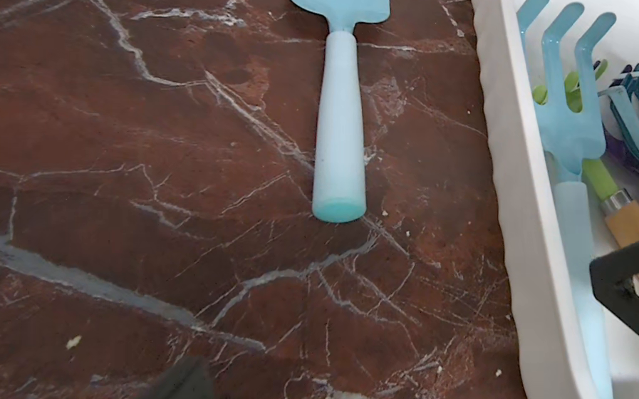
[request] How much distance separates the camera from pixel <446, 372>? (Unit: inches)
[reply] ~9.2 inches
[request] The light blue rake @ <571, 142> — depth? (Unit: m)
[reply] ~0.246 metres
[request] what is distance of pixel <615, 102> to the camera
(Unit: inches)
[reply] ~10.2 inches
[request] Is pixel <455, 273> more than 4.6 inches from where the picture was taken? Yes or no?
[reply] yes
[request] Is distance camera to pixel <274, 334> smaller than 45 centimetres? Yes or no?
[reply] yes
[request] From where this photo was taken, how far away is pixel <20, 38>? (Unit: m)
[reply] ~0.264 metres
